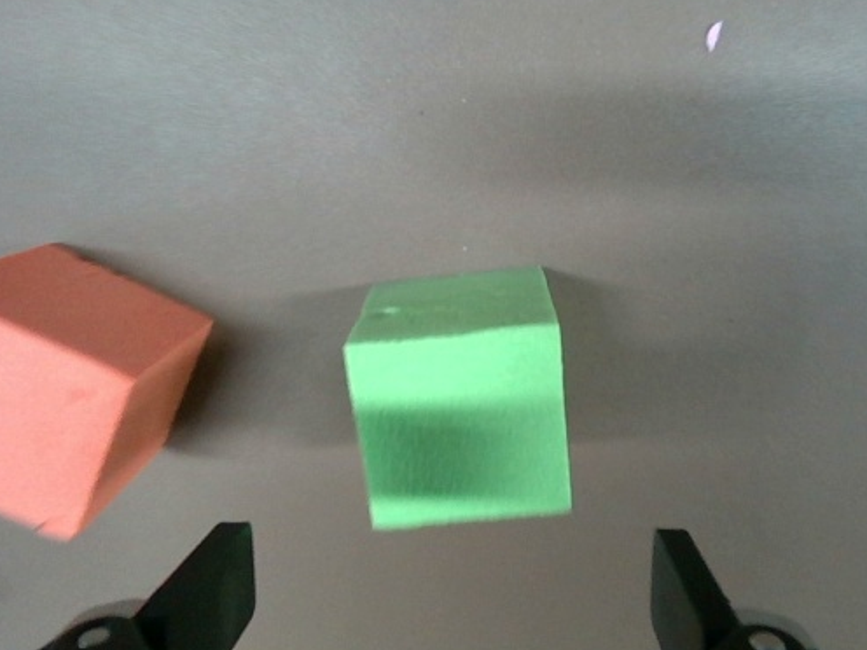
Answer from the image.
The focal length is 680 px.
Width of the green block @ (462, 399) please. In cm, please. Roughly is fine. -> 6 centimeters.
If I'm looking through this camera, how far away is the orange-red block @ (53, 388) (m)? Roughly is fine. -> 0.19 meters.
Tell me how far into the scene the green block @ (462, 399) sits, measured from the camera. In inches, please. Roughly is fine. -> 8 inches.
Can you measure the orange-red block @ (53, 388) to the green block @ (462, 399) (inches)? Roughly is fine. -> 5 inches.
